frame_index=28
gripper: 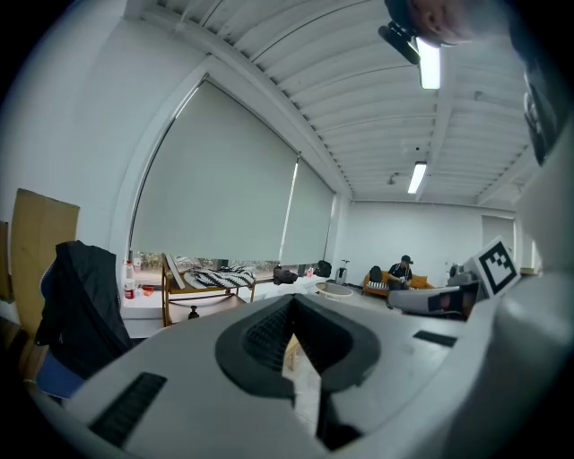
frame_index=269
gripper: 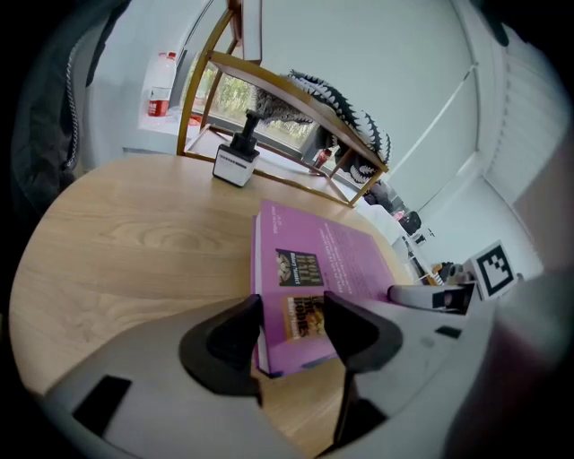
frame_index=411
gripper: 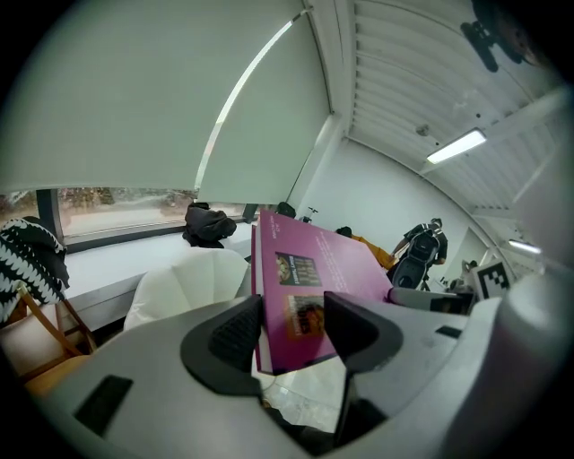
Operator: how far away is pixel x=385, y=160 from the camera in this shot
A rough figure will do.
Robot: around 2.5 m
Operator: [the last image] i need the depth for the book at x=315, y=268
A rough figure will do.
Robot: around 0.1 m
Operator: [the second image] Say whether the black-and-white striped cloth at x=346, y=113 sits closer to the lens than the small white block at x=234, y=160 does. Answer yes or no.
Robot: no
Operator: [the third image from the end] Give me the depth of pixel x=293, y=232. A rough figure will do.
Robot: around 2.3 m
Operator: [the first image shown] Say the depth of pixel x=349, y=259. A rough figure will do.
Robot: around 3.8 m
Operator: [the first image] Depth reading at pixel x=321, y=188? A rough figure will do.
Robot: around 2.9 m
